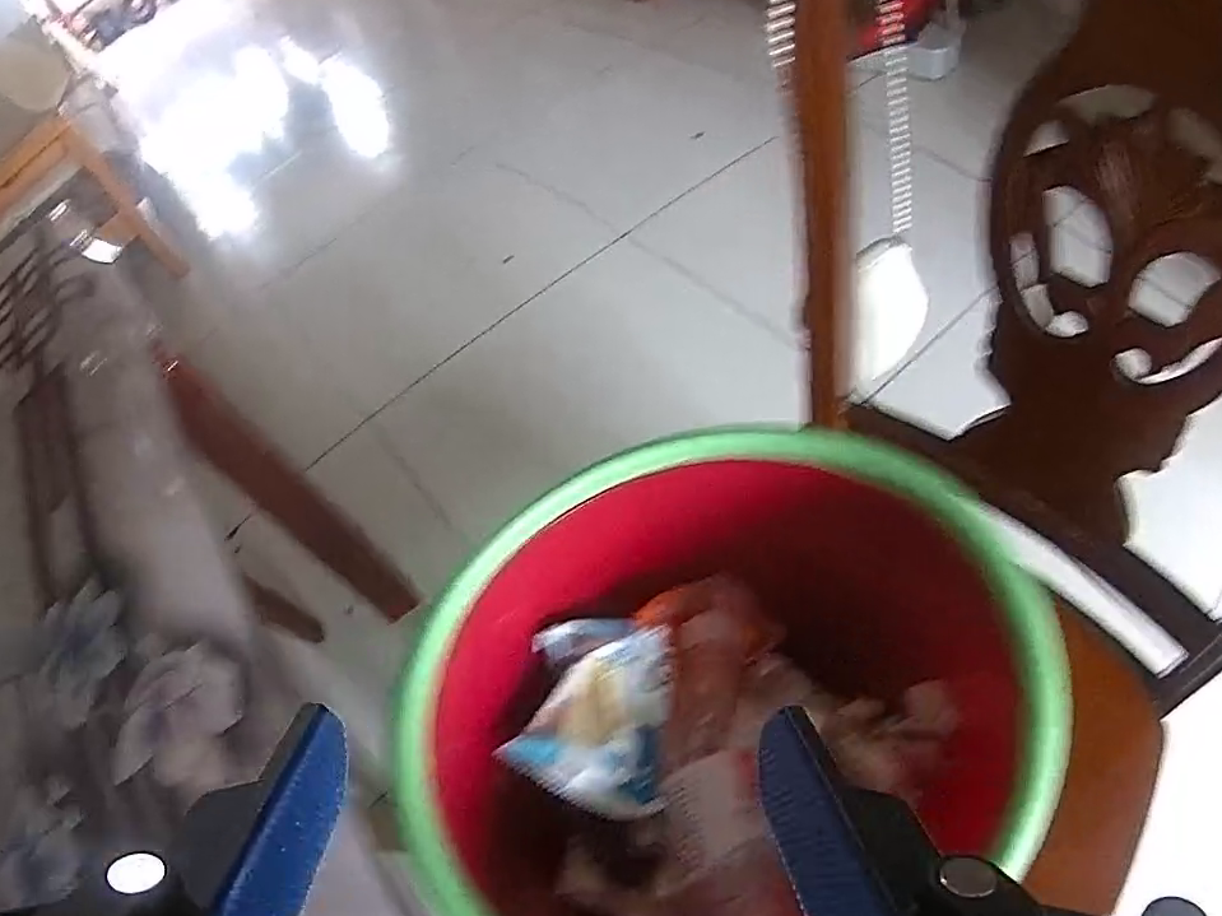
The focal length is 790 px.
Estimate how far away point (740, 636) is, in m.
0.38
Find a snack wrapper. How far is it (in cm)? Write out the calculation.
Position in the image: (600, 717)
Opposite edges: (578, 811), (592, 619)
Apparent span = √((592 − 578)² + (811 − 619)²) = 193 px
Real span ≈ 8.8 cm
Depth = focal length × real span / apparent span = 790 × 8.8 / 193 = 36.0 cm
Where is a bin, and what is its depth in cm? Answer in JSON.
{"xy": [1028, 763], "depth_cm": 22.1}
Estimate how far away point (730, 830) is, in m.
0.29
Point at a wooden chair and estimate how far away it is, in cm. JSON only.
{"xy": [1125, 201], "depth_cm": 26.6}
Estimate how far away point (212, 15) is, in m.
3.47
